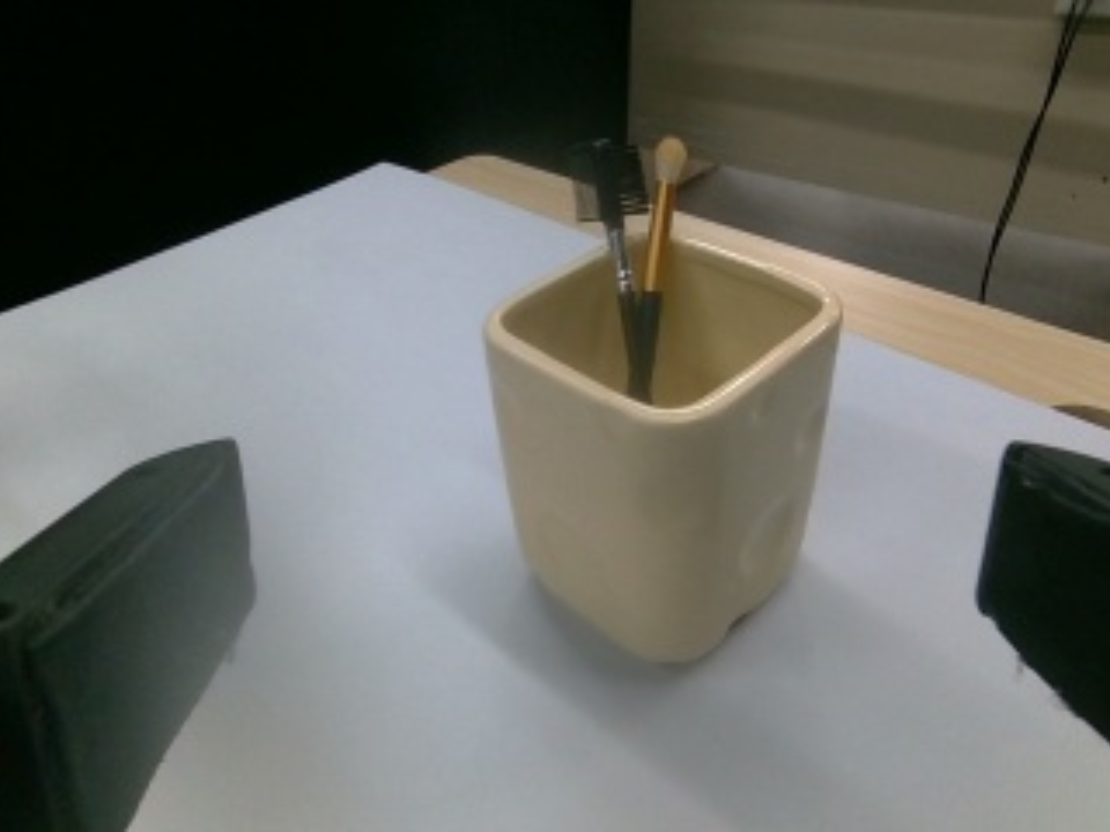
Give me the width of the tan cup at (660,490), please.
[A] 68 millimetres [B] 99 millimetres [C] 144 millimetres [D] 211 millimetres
[B] 99 millimetres
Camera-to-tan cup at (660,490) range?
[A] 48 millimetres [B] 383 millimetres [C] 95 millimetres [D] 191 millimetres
[D] 191 millimetres
